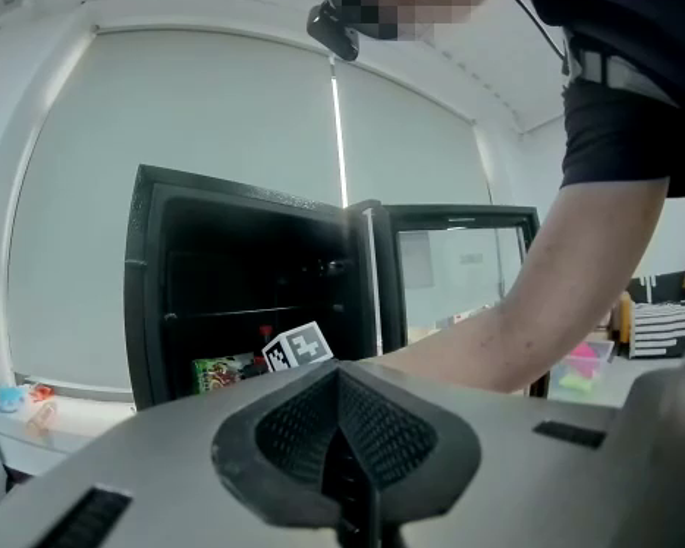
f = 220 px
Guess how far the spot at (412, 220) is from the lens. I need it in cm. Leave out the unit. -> 44.1
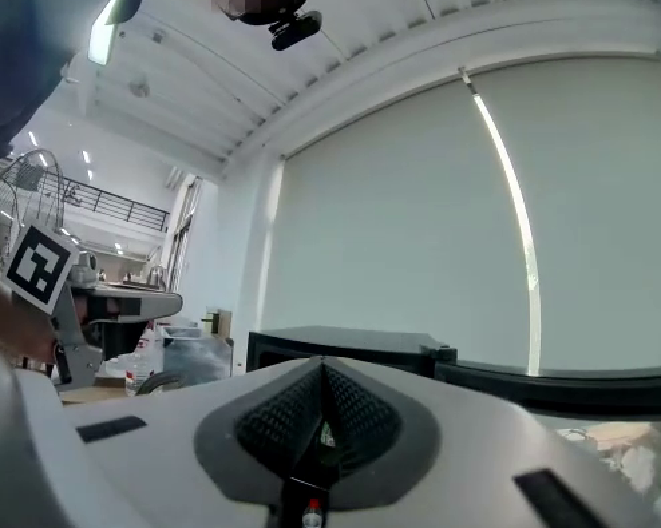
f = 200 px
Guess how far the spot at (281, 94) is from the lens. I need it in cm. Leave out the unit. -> 177.9
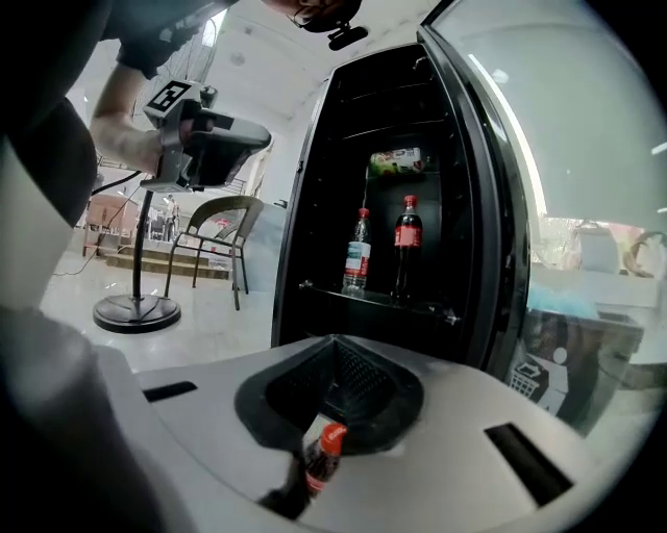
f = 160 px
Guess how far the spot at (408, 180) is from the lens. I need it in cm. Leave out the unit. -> 50.5
